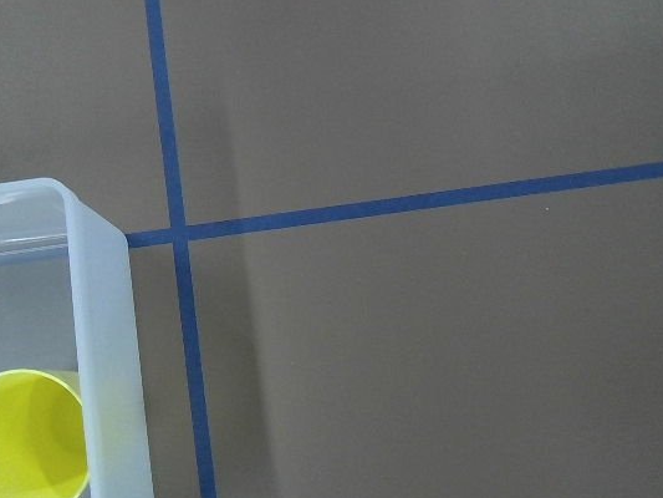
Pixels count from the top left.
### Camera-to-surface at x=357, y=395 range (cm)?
Around 36.9 centimeters.

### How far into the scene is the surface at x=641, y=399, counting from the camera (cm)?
Roughly 37.1 centimeters.

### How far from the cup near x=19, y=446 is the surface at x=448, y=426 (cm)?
About 26.1 centimeters, straight-line.

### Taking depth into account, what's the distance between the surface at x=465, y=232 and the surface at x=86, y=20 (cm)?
I get 29.3 centimeters.

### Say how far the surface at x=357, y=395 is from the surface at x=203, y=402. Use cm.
I'd say 9.9 centimeters.

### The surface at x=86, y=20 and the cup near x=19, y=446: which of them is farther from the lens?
The surface at x=86, y=20 is farther.

